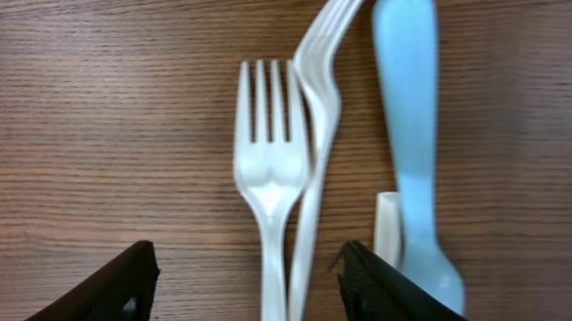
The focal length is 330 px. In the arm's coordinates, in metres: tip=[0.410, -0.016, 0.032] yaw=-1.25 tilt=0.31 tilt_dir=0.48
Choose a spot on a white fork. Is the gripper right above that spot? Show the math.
White fork: at (269, 161)
Going straight down, the gripper lands at: (253, 212)
Offset right in the image ≈ 0.006 m
Offset up in the image ≈ 0.022 m
Image right, in the arm's axes = (cos(yaw), sin(yaw)) = (cos(-1.25), sin(-1.25)) = (0.315, -0.949)
Image up, in the arm's axes = (-sin(yaw), cos(yaw)) = (0.949, 0.315)
Move = offset right · image right + offset up · image up = 0.006 · (0.315, -0.949) + 0.022 · (0.949, 0.315) = (0.023, 0.001) m
New position = tip + move = (0.410, -0.016) + (0.023, 0.001) = (0.433, -0.015) m
Distance to move = √(0.023² + 0.001²) = 0.023 m
Lined up (within 0.02 m)? 0.023 ≥ 0.02, so no
